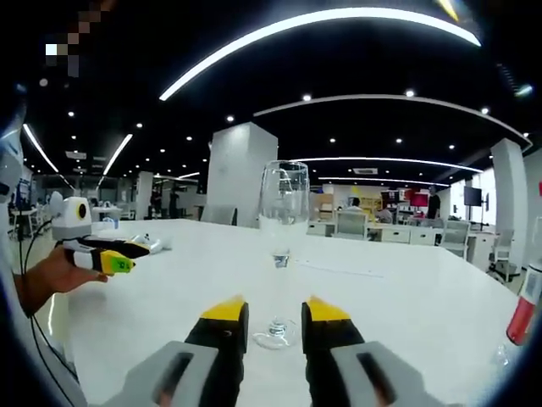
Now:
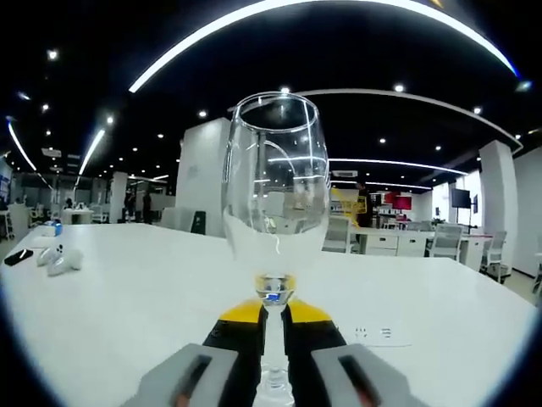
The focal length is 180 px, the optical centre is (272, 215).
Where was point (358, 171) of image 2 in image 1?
[378, 169]
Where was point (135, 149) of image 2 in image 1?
[162, 150]
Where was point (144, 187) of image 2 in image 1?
[169, 186]
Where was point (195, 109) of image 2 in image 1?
[222, 114]
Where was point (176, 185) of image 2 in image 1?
[207, 184]
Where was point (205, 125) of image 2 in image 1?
[233, 129]
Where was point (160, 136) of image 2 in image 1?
[189, 138]
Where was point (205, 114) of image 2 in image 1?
[232, 118]
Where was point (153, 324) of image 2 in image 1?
[248, 268]
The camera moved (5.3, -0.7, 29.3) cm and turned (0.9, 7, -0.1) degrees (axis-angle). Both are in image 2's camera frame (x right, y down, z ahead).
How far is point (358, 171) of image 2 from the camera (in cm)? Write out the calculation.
In image 1: (378, 169)
Lens distortion: too large to triangulate
Estimated depth ~ 507.2 cm
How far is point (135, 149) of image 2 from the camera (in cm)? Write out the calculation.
In image 1: (162, 150)
Lens distortion: too large to triangulate
Estimated depth ~ 402.2 cm
